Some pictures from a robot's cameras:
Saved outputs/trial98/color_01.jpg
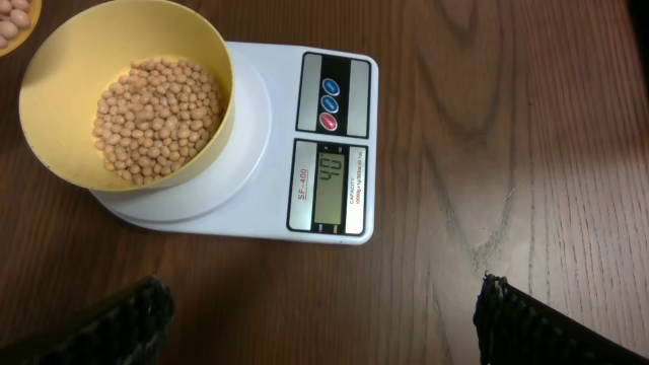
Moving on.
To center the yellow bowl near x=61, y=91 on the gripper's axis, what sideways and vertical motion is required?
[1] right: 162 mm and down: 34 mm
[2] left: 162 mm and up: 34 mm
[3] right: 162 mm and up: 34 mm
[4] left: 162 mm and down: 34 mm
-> 2
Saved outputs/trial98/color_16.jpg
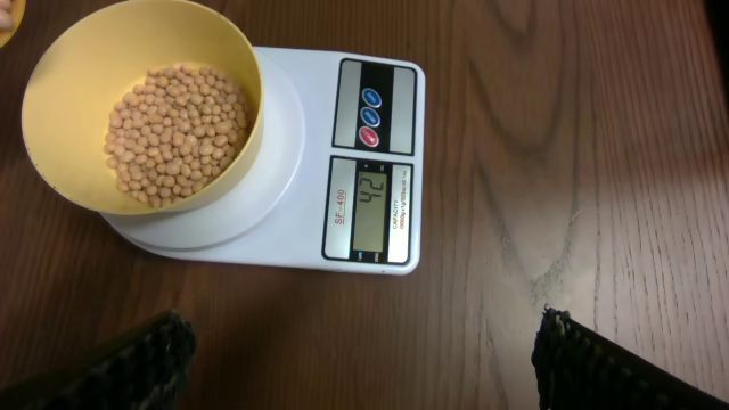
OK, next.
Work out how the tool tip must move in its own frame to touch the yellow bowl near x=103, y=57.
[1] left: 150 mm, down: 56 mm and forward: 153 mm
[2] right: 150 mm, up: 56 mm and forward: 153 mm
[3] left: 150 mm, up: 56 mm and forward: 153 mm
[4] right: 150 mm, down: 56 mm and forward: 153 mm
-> 3
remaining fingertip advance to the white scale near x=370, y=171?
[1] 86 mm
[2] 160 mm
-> 2
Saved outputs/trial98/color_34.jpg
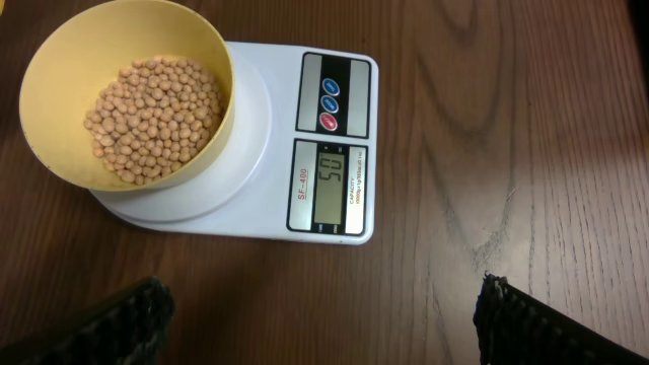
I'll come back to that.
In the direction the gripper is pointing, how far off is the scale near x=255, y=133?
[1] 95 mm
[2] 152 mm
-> 2
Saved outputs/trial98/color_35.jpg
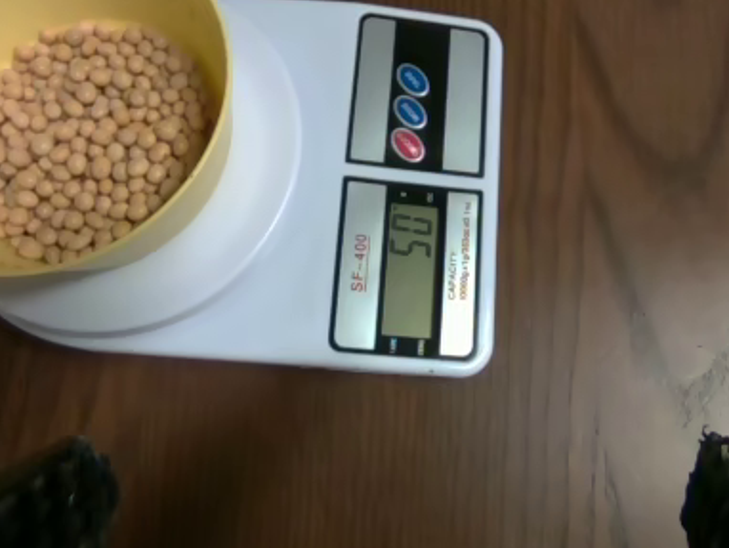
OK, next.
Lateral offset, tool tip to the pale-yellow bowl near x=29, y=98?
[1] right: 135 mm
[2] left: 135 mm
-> 2
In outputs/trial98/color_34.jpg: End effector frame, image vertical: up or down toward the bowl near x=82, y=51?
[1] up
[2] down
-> 1
